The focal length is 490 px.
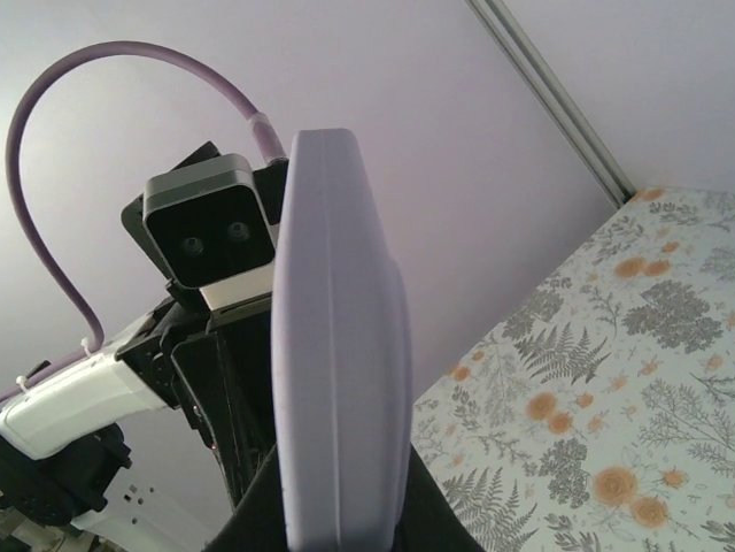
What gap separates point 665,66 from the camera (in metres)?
0.602

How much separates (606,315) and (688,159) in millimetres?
244

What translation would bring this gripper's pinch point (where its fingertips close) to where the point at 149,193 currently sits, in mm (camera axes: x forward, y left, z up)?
(85, 78, 65)

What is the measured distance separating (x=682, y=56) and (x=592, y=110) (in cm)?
21.2

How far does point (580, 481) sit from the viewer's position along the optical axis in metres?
0.524

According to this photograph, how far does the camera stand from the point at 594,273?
750mm

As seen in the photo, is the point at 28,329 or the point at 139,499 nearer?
the point at 139,499

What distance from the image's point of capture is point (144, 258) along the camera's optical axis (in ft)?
2.411

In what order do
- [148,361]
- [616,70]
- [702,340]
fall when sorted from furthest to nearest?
[616,70] → [702,340] → [148,361]

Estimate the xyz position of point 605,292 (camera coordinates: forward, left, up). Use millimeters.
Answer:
(704, -331, -23)

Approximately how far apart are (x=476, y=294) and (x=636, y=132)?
34.2 centimetres

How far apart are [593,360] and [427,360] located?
311 mm

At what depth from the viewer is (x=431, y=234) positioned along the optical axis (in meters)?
0.824

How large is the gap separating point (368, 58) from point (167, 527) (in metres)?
0.663

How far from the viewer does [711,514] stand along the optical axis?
16.61 inches

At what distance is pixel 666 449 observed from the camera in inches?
19.17

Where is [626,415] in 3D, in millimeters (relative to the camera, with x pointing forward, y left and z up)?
(541, -277, -150)

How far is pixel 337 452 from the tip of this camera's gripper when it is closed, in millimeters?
41

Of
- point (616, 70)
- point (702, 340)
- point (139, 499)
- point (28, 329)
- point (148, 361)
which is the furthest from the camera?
point (28, 329)

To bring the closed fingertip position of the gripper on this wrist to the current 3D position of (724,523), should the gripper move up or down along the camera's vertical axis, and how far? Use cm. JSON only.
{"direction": "down", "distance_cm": 16.6}

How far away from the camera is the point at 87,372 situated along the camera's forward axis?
34.8 centimetres

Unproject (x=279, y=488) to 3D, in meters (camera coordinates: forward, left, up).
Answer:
(0.066, 0.012, -0.029)

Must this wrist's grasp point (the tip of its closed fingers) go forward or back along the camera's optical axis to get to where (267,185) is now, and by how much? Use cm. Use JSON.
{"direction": "forward", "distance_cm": 9.4}

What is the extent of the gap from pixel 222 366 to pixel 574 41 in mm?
700

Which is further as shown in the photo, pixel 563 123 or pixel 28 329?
pixel 563 123

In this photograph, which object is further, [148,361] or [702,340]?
[702,340]

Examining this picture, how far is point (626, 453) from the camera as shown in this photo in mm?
510
